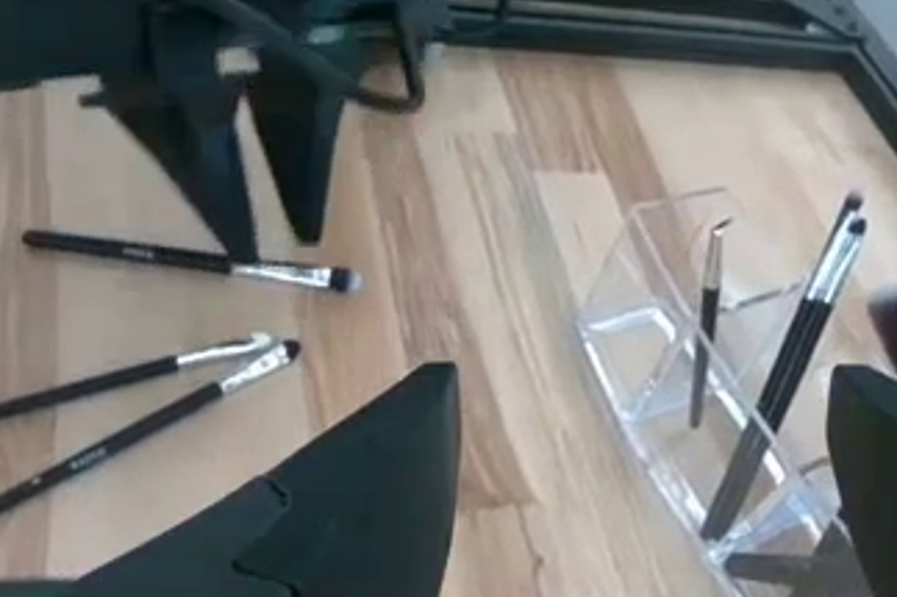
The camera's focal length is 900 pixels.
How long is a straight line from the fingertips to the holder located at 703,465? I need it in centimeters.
29.4 centimetres
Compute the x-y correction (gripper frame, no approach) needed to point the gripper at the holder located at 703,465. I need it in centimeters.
right 5.0 centimetres and down 17.2 centimetres
